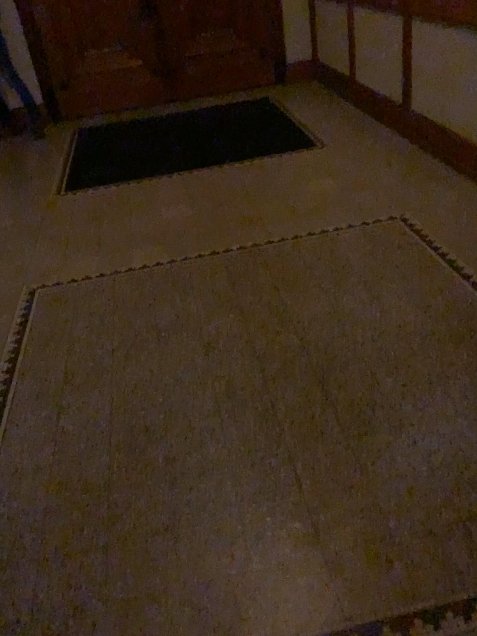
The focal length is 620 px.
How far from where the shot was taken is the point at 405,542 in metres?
1.69

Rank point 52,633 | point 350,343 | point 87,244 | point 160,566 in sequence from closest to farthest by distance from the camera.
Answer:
point 52,633
point 160,566
point 350,343
point 87,244

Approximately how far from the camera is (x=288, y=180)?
14.0 feet

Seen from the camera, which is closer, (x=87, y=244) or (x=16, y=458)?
(x=16, y=458)

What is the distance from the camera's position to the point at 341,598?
1571mm

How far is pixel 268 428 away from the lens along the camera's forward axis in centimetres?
216

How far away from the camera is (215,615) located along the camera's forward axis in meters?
1.58

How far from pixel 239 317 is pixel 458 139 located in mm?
2094

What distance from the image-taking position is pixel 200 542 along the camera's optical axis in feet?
5.86

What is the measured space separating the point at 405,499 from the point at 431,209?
2.16 m

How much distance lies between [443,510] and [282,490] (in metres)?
0.47

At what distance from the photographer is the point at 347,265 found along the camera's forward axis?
3.10 metres

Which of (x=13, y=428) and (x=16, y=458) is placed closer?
(x=16, y=458)

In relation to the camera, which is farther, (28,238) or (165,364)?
(28,238)

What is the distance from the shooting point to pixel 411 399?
2.18 meters

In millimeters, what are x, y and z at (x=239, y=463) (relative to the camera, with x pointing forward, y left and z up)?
(2031, -2, -479)

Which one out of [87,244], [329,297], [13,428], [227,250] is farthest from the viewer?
[87,244]

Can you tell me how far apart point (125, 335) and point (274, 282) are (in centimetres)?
77

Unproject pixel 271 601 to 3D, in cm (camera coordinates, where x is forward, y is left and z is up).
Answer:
(159, -8, -73)

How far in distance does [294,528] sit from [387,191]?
2615 millimetres

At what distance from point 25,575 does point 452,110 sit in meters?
3.56

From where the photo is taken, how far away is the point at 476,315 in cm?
257

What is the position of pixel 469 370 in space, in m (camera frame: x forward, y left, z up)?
(2.27, -0.85, -0.19)
